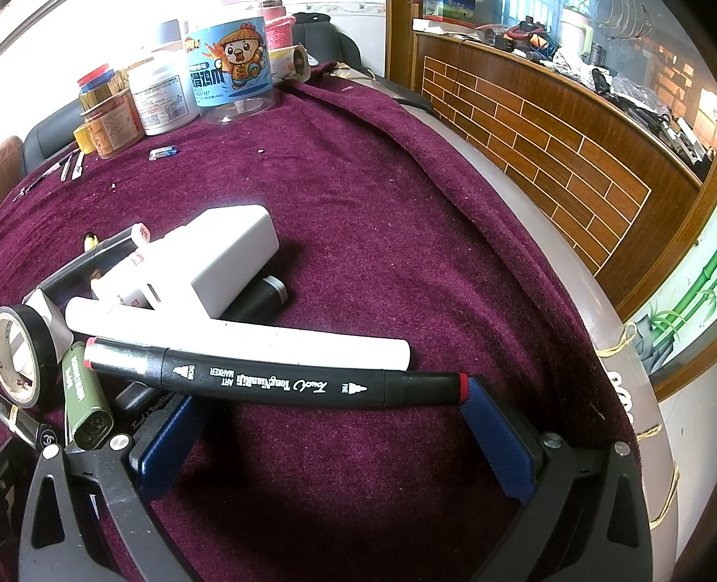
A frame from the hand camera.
Determine the additional camera distance of the surface at x=371, y=56 over the surface at x=553, y=155.
Answer:
Approximately 64.7 centimetres
What's the spatial distance between the surface at x=457, y=455 and the surface at x=359, y=89?
Answer:
Approximately 34.7 centimetres
camera to the surface at x=462, y=502 distance pls
Answer:
Approximately 8.3 centimetres
Tell me how far into the scene the surface at x=282, y=65 sits, measured from the camera.
Answer:
Approximately 28.8 centimetres
Which has more distance from the camera: the surface at x=359, y=89 or the surface at x=213, y=395?
Answer:
The surface at x=359, y=89
What's the depth of the surface at x=457, y=455 in this frame?
Answer:
Approximately 9.5 centimetres
Straight-line distance, the surface at x=462, y=502 to the surface at x=371, y=56?
Answer:
Approximately 175.0 centimetres
